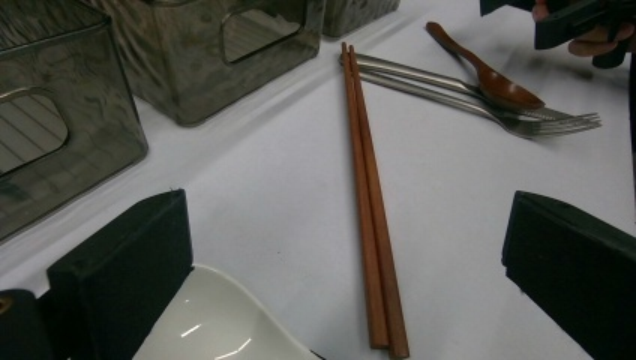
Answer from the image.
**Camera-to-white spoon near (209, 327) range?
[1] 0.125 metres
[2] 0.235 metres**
1

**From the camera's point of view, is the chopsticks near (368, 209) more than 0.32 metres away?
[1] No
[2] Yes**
1

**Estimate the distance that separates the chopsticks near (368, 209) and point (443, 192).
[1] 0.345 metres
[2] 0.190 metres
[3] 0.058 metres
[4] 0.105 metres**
3

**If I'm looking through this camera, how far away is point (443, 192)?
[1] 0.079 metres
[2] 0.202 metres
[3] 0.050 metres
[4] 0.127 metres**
2

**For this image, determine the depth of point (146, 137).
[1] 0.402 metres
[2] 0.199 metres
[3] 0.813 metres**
2

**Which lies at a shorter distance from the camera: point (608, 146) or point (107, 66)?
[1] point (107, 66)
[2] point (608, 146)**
1

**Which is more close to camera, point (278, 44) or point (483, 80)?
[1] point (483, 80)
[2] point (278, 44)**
2

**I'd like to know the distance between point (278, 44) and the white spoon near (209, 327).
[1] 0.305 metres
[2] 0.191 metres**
2

